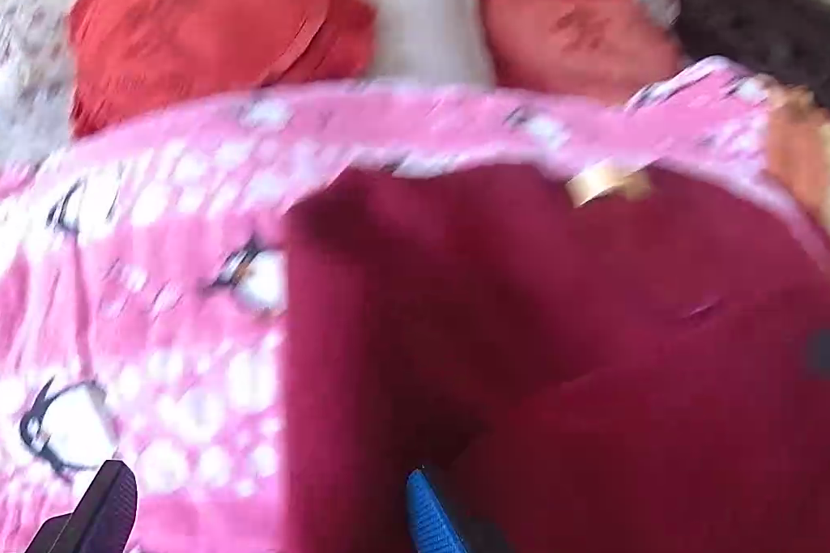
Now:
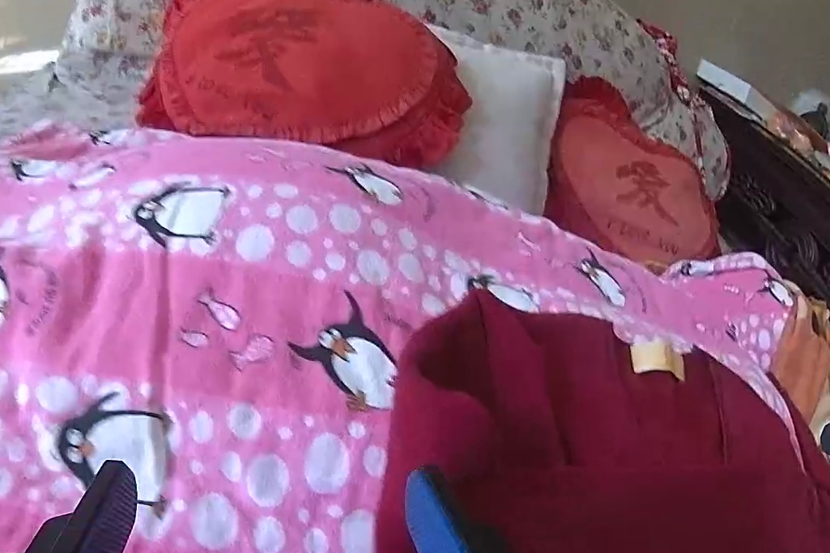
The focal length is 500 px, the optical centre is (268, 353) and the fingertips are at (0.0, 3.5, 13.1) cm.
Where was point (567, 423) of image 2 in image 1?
[501, 274]
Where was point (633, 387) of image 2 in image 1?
[576, 221]
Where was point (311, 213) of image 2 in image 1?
[198, 160]
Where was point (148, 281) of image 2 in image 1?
[66, 272]
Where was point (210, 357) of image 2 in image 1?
[126, 319]
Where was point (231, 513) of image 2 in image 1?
[177, 454]
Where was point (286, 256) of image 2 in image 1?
[179, 206]
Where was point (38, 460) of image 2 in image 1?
[11, 457]
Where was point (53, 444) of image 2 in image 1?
[19, 439]
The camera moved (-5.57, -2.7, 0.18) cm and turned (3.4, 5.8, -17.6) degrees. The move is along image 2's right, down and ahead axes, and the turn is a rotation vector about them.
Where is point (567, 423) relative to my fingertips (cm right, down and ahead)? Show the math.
In image 1: (501, 274)
Lens distortion: too large to triangulate
Depth ≈ 19.4 cm
Right of the camera ≈ 13.4 cm
Down from the camera ≈ 3.1 cm
Offset = (right, down, depth) - fingertips = (13.4, 3.1, 19.4) - (0.0, 3.5, 13.1) = (13.4, -0.4, 6.3) cm
Between the fingers? no
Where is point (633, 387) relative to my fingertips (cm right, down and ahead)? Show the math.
In image 1: (576, 221)
Lens distortion: too large to triangulate
Depth ≈ 22.1 cm
Right of the camera ≈ 20.1 cm
Down from the camera ≈ 1.8 cm
Offset = (right, down, depth) - fingertips = (20.1, 1.8, 22.1) - (0.0, 3.5, 13.1) = (20.1, -1.7, 9.0) cm
Between the fingers? no
